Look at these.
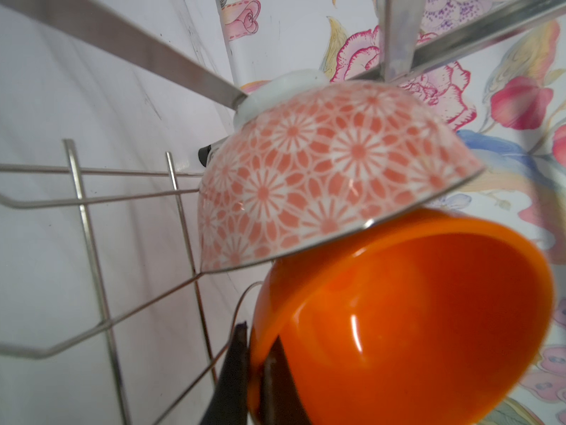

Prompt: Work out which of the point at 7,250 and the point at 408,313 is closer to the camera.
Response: point at 7,250

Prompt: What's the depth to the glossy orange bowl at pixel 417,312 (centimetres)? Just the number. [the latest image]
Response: 13

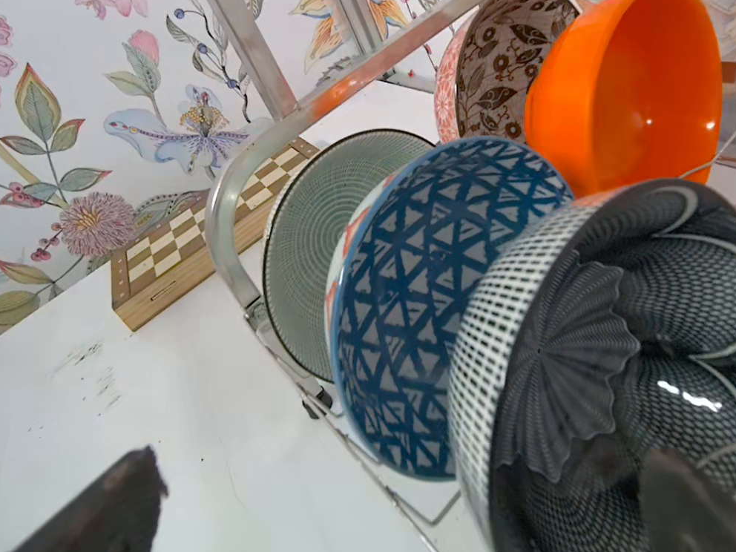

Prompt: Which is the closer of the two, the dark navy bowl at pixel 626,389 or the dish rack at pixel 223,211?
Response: dark navy bowl

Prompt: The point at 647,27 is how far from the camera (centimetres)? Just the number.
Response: 22

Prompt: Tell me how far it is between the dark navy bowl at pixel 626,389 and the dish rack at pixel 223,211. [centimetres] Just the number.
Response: 19

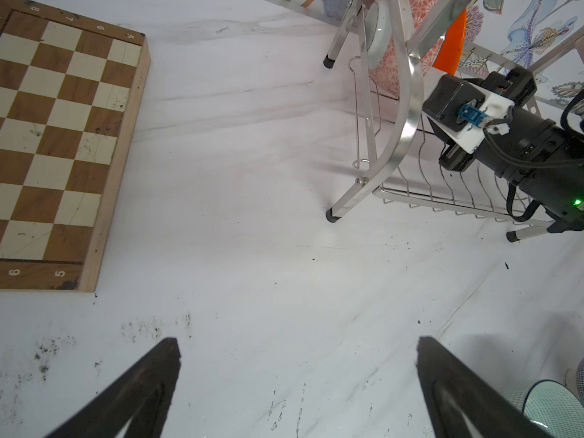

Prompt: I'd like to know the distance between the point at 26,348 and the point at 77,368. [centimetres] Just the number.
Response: 4

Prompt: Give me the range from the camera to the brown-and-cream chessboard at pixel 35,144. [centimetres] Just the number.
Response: 20

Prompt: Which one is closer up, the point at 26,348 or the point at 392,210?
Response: point at 26,348

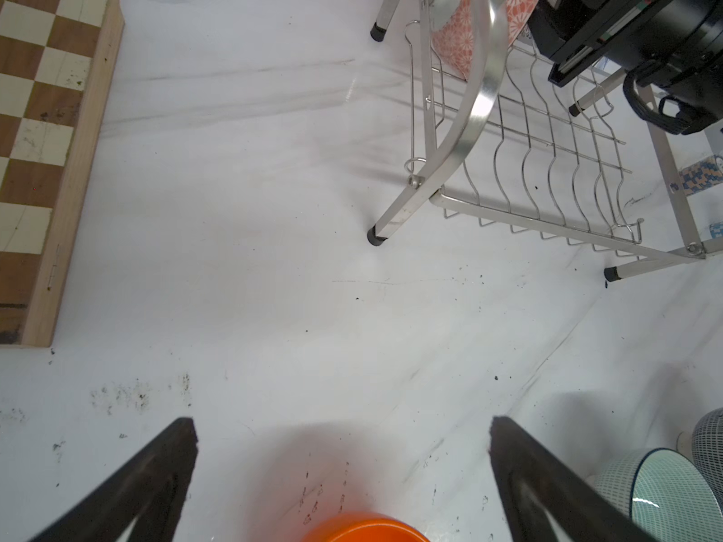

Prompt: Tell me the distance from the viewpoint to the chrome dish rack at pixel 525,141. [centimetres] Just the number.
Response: 39

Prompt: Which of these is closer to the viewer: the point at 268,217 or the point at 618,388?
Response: point at 268,217

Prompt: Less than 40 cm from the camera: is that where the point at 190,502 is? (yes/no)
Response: Yes

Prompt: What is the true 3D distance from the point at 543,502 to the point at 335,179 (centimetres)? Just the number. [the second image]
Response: 14

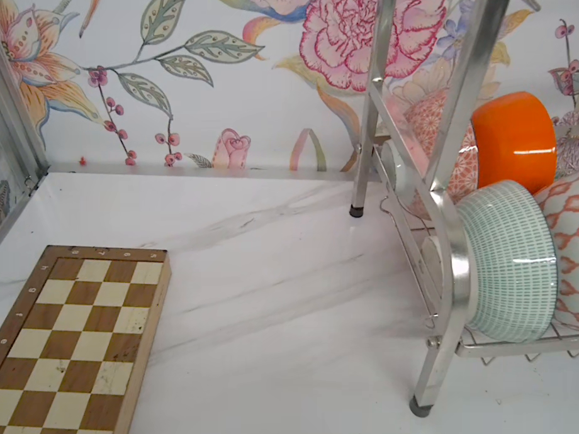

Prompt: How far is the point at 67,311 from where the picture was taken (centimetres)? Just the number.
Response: 35

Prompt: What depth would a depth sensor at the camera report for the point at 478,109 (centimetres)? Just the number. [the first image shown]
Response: 25

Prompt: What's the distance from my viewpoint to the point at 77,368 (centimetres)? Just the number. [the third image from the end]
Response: 19

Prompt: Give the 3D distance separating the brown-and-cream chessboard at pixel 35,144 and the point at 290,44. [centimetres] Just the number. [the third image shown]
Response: 31

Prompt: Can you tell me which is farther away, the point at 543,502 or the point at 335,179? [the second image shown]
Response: point at 335,179

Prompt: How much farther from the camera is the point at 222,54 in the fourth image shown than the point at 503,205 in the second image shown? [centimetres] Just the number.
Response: 8

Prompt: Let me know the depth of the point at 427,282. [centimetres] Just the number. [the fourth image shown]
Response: 28

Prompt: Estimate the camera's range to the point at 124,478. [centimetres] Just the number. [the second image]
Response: 9

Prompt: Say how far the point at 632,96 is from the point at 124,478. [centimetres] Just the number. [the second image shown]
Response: 26

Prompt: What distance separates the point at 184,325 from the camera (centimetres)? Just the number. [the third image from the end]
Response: 22

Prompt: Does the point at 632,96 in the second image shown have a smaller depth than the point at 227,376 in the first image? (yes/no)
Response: No

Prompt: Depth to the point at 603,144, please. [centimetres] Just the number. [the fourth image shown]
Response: 45

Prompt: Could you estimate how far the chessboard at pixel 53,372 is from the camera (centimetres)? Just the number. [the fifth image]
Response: 31

